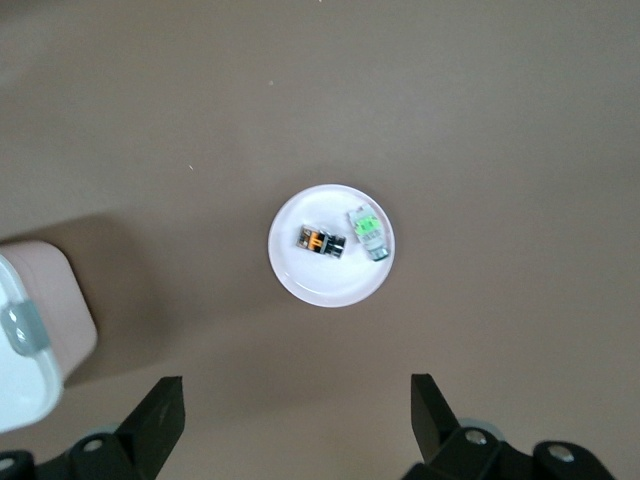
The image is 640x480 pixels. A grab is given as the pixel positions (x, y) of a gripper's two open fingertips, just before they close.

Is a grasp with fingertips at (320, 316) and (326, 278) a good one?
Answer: Yes

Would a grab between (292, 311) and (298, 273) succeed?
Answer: No

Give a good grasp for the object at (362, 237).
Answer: [[352, 244], [399, 240]]

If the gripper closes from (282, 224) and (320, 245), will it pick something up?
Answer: No

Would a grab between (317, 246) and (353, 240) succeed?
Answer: No

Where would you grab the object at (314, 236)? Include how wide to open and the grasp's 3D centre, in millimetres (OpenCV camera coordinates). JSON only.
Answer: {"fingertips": [[316, 255], [325, 223]], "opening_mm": 50, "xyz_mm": [-2, -2, 576]}

